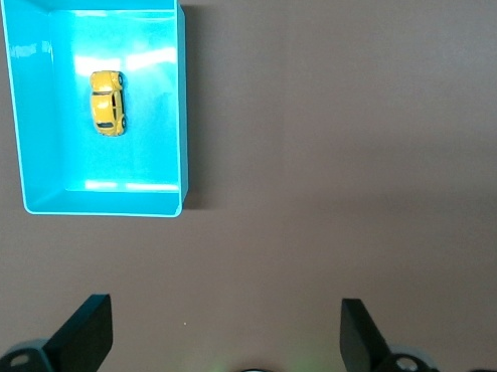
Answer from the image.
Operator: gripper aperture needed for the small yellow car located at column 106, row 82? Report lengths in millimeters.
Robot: About 46mm, judging by the image.
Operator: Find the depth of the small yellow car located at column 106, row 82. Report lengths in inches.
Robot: 24.2in from the camera.
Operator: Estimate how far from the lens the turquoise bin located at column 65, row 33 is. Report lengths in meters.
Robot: About 0.626m from the camera.
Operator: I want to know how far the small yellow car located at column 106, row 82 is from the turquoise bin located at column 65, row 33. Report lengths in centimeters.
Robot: roughly 10.9cm
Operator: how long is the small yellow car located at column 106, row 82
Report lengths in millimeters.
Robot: 101mm end to end.
